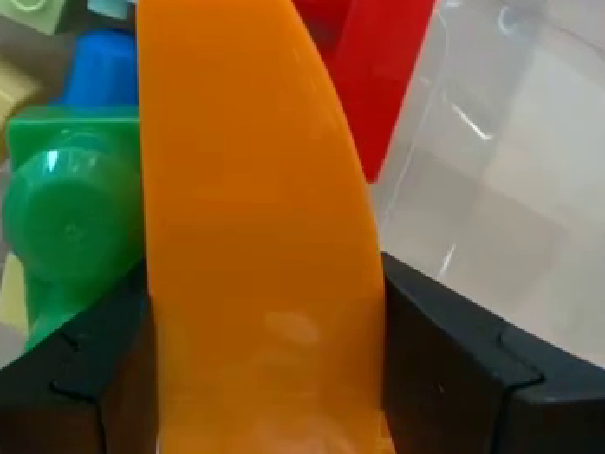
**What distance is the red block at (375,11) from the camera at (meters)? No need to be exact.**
around 0.13m

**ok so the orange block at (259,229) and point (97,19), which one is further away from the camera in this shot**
point (97,19)

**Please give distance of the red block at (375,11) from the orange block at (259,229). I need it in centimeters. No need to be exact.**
around 7cm

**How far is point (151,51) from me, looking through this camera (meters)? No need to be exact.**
around 0.08m

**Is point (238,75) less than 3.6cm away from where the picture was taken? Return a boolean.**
false

